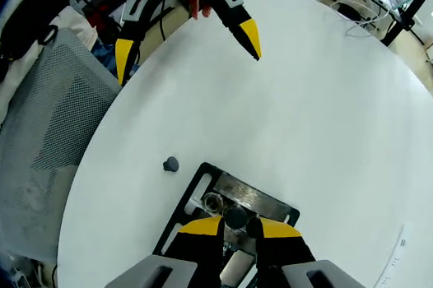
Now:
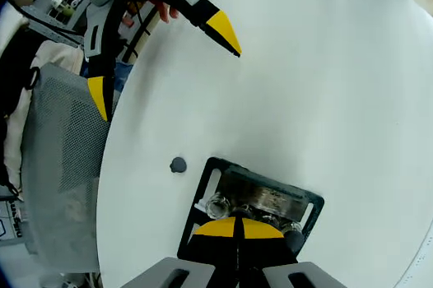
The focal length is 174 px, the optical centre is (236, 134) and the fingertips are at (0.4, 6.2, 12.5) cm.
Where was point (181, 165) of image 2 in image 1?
[175, 164]
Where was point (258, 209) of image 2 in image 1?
[248, 209]
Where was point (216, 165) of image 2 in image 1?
[207, 170]
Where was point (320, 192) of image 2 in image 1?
[296, 206]
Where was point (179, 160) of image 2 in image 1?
[173, 160]
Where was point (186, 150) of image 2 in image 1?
[180, 152]
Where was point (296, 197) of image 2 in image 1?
[281, 203]
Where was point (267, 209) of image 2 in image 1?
[257, 210]
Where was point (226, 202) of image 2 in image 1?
[222, 200]
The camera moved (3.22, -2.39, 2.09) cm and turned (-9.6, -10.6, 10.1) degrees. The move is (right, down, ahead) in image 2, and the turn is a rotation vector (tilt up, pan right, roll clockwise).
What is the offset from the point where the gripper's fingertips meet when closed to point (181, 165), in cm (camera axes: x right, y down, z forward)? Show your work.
In image 1: (175, 164)
Lens distortion: small
Without the rotation = (175, 164) rotated by (9.6, 10.6, -10.1) degrees = (213, 141)
Parallax in x = 213 - 181 = 32 px
Pixels from centre = 213 - 236 = -23 px
Depth = (focal length × move right - pixels from centre × move ahead) / parallax = (174 × 3.22 - (-23) × 2.09) / 32 = (560.28 - (-48.07)) / 32 = 608.35 / 32 = 19.0 cm
Right of the camera ≈ -6.2 cm
Down from the camera ≈ 3.5 cm
Offset = (right, down, depth) - fingertips = (-6.2, 3.5, 19.0) - (0.4, 6.2, 12.5) = (-6.6, -2.7, 6.5) cm
Between the fingers? no
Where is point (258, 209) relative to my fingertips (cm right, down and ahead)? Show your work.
In image 1: (248, 209)
Lens distortion: small
Without the rotation = (248, 209) rotated by (9.6, 10.6, -10.1) degrees = (290, 173)
Parallax in y = 173 - 209 = -36 px
Pixels from centre = 173 - 134 = 39 px
Depth = (focal length × move down - pixels from centre × move ahead) / parallax = (174 × (-2.39) - 39 × 2.09) / (-36) = (-415.86 - 81.51) / (-36) = -497.37 / (-36) = 13.8 cm
Right of the camera ≈ 1.8 cm
Down from the camera ≈ 6.4 cm
Offset = (right, down, depth) - fingertips = (1.8, 6.4, 13.8) - (0.4, 6.2, 12.5) = (1.4, 0.2, 1.3) cm
Between the fingers? maybe
